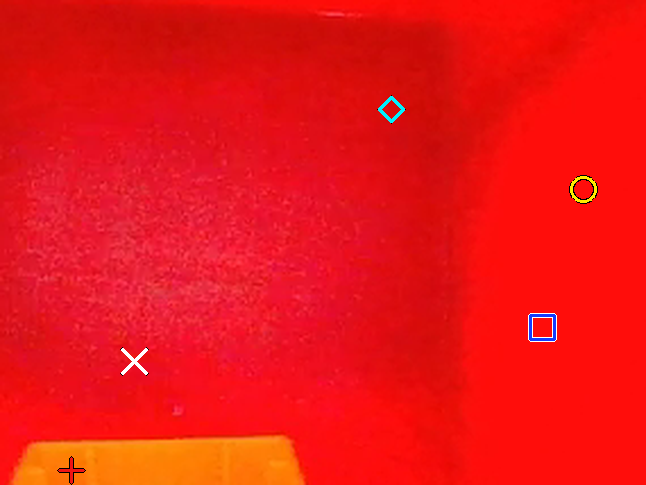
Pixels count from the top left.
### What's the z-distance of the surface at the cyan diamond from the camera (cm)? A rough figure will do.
18 cm

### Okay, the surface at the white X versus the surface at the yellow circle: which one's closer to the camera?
the surface at the yellow circle

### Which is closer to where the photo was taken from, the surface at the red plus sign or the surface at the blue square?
the surface at the red plus sign

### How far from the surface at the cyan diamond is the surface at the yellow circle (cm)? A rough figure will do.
6 cm

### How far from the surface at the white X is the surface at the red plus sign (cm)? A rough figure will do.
7 cm

